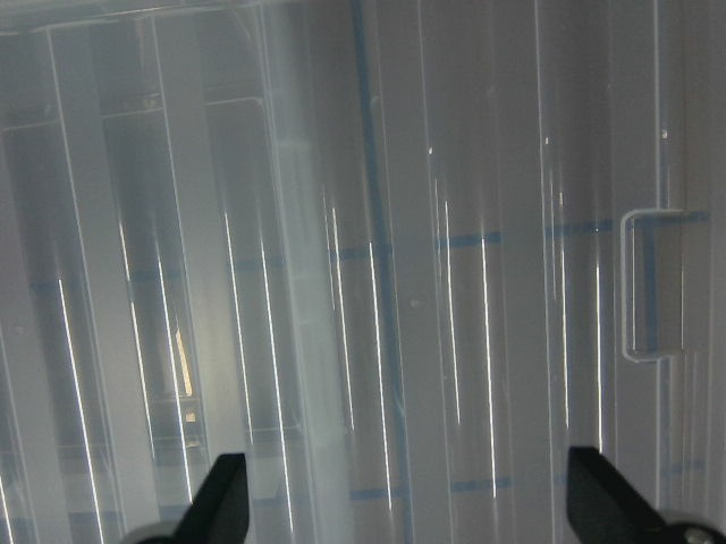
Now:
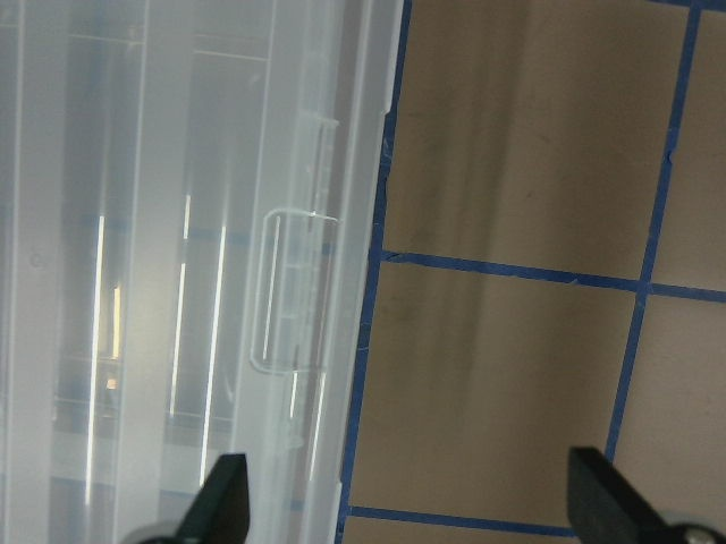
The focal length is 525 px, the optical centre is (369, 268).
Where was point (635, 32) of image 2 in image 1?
out of view
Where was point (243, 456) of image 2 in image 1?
on the gripper
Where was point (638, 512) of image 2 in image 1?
on the gripper
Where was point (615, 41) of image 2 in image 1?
out of view
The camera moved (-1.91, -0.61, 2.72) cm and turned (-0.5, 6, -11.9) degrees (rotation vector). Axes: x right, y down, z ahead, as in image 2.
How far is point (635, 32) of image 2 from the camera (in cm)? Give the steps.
Match in image 1: out of view, so can't triangulate
Depth: about 42.9 cm
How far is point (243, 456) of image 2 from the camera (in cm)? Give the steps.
Match in image 1: it moves with the camera, so can't triangulate
Depth: about 14.3 cm
